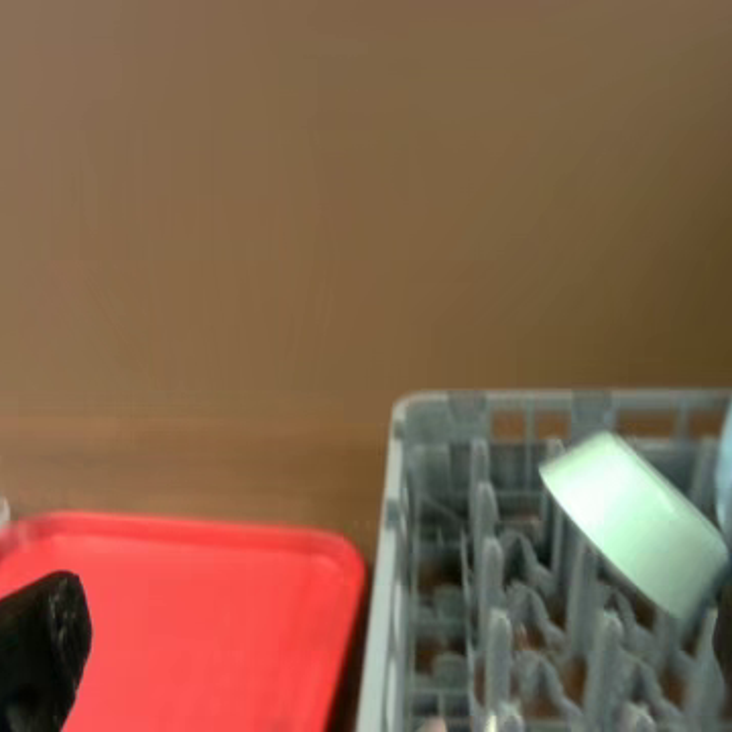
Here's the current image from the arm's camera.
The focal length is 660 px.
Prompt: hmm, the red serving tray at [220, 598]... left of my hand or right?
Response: left

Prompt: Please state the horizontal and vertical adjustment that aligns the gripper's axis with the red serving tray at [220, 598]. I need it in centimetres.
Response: left: 12.8, then down: 26.6

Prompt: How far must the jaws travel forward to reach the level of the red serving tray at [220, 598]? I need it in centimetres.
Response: 27.4

